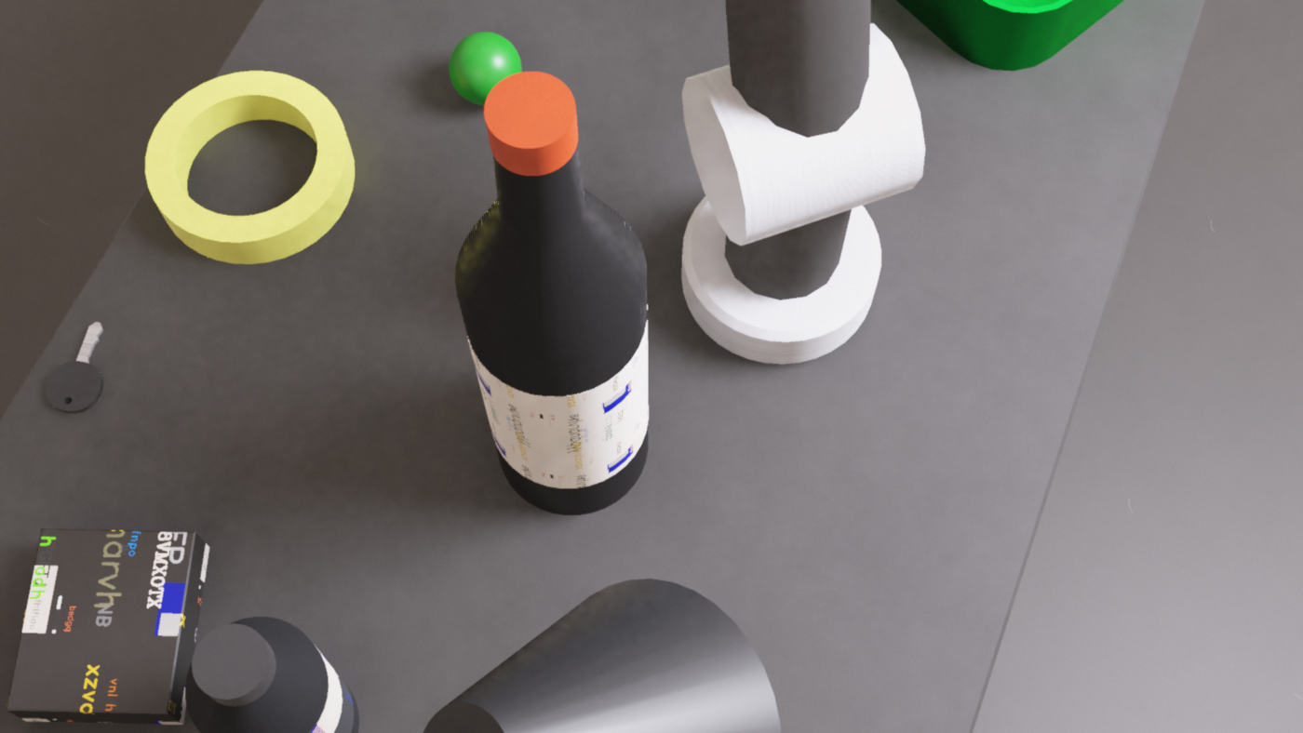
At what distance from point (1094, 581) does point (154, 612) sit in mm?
924

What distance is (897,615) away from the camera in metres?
0.742

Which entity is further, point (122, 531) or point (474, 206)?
point (474, 206)

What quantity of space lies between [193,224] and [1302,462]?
3.505ft

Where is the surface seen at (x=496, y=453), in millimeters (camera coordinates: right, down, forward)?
(-78, 44, 776)

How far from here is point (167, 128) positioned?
2.714ft

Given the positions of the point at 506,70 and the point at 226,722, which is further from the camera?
the point at 506,70

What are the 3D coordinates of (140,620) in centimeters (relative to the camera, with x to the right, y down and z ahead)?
(-23.7, 11.8, 71.4)

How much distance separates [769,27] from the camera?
0.607 meters

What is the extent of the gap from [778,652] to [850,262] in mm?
199

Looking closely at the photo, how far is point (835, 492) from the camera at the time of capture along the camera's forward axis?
2.518 ft

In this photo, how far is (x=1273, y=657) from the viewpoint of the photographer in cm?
135.9

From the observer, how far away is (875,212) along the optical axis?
0.833 meters

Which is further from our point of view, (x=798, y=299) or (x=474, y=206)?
(x=474, y=206)

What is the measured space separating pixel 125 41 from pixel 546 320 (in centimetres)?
121.7

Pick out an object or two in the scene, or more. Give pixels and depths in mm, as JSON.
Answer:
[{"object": "bottle", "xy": [555, 311], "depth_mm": 576}, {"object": "key", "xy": [77, 379], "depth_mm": 790}]

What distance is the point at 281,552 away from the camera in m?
0.755

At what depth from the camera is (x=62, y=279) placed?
1.514 m
